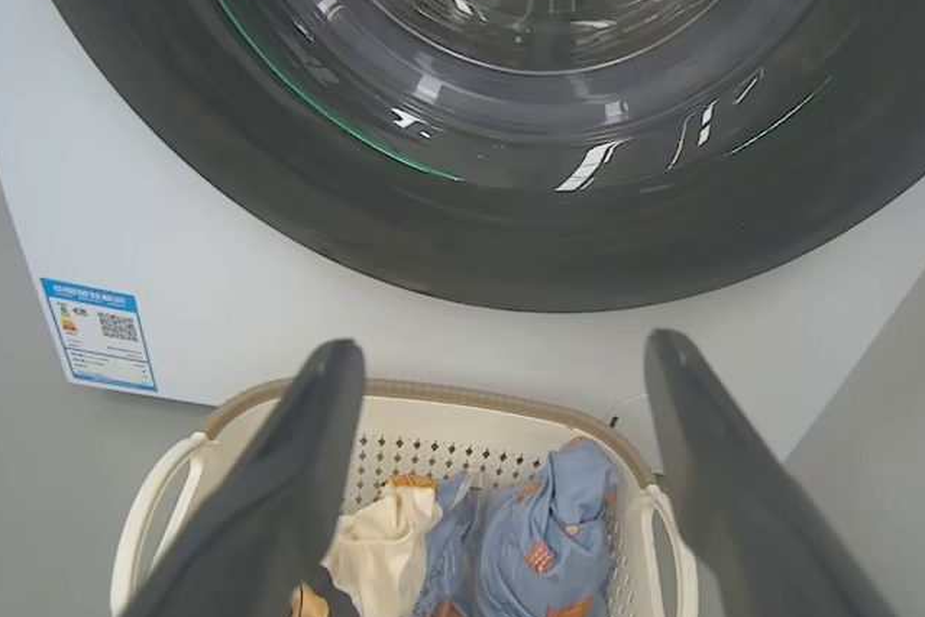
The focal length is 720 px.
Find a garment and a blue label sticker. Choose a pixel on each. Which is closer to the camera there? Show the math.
Garment: at (546, 552), depth ≈ 41.1 cm
Blue label sticker: at (96, 313), depth ≈ 49.7 cm
Compare the depths: 41.1 < 49.7
Closer: garment
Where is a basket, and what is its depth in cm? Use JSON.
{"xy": [437, 429], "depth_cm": 48.6}
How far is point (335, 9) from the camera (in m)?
0.373
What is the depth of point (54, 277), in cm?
47.8
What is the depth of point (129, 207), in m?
0.437
